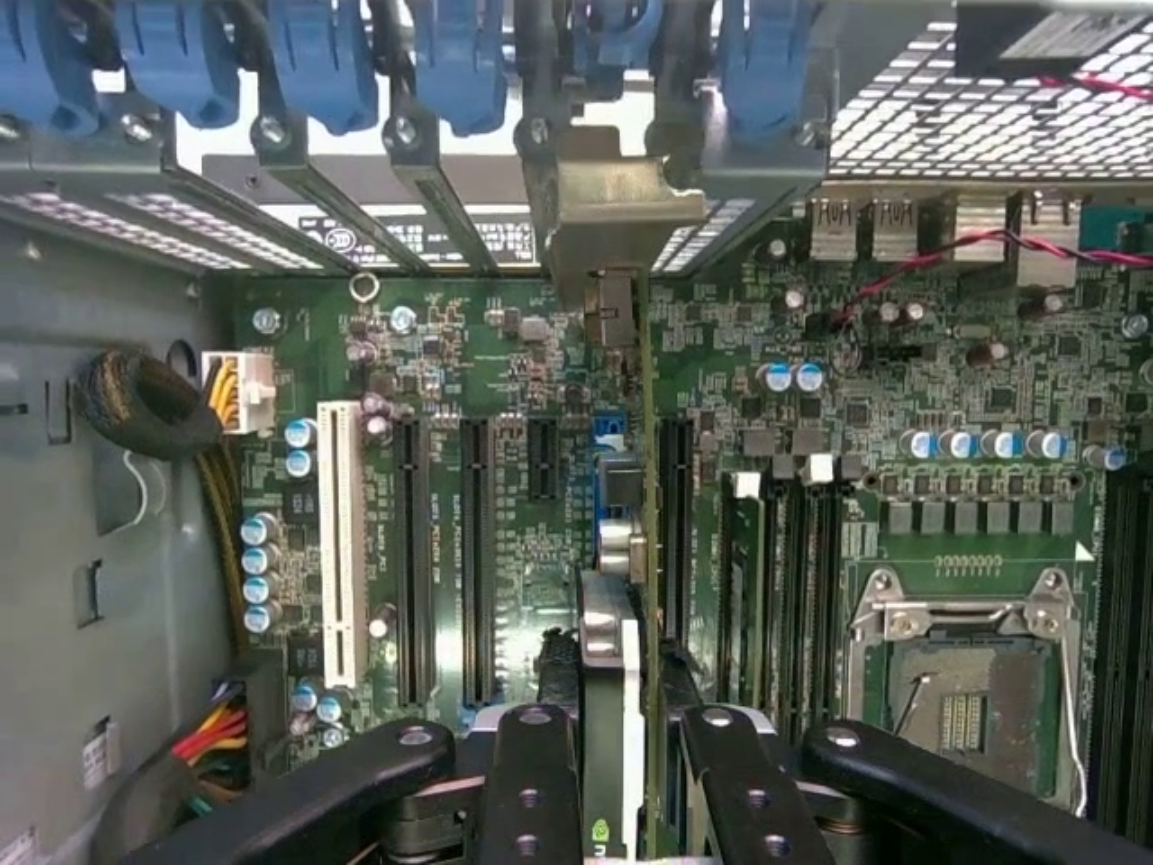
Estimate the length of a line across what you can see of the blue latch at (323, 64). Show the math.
Real size ≈ 1.2 cm
Edge pixels: (279, 72), (369, 56)
Size in pixels = √((369 − 279)² + (72 − 56)²) = 91 px
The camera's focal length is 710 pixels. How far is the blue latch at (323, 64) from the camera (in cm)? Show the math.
Distance = focal length × real size / size in pixels = 710 × 1.2 / 91 = 9.4 cm
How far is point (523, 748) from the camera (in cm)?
9.5
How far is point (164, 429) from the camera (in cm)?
16.2
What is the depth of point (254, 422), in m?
0.20
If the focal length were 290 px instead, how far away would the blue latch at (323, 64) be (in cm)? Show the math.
Distance = focal length × real size / size in pixels = 290 × 1.2 / 91 = 3.8 cm
